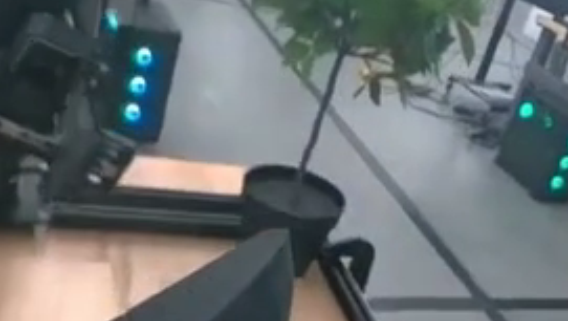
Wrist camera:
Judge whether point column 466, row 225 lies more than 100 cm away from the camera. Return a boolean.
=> True
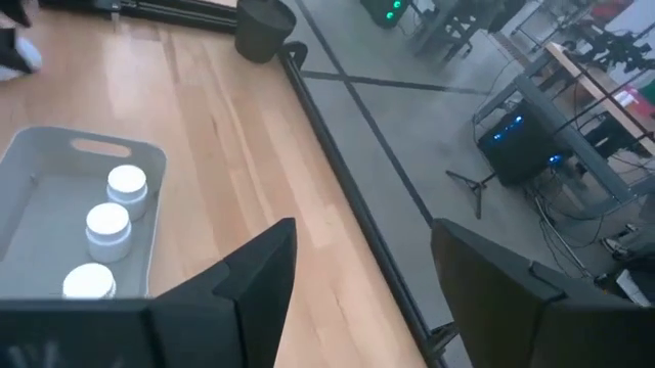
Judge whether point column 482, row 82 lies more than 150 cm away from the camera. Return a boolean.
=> True
